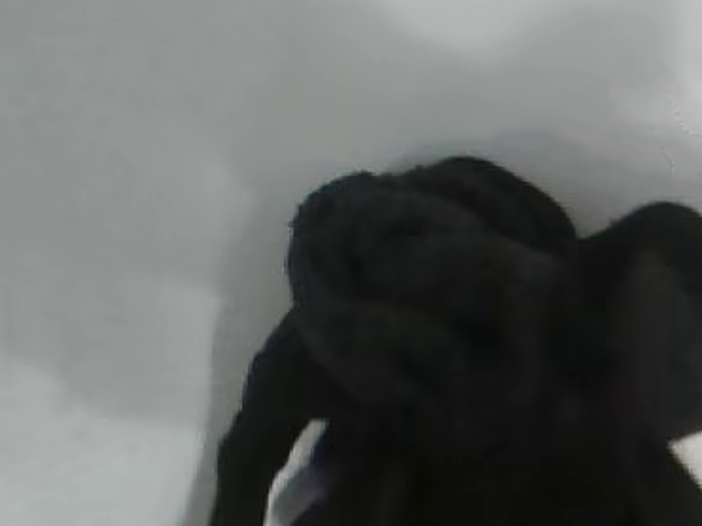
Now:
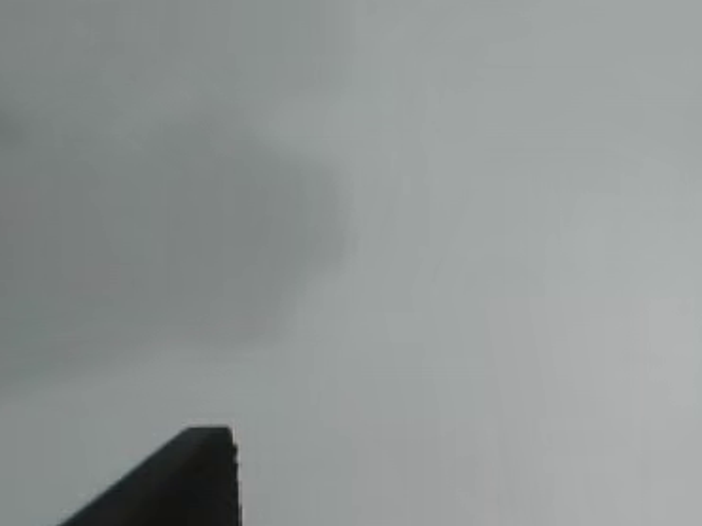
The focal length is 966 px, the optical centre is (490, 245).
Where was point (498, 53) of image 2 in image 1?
out of view
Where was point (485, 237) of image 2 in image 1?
out of view
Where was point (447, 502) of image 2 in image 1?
out of view
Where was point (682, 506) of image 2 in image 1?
out of view
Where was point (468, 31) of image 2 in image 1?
out of view
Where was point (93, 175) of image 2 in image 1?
out of view
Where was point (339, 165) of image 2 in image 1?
out of view
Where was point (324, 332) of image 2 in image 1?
out of view
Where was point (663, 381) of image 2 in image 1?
out of view
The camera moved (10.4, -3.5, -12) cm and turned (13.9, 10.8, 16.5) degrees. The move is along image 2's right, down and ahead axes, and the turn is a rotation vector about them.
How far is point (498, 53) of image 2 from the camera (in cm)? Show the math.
In image 1: out of view, so can't triangulate
Estimated depth ≈ 28.4 cm
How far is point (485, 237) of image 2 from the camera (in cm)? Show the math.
In image 1: out of view, so can't triangulate
Estimated depth ≈ 28.3 cm
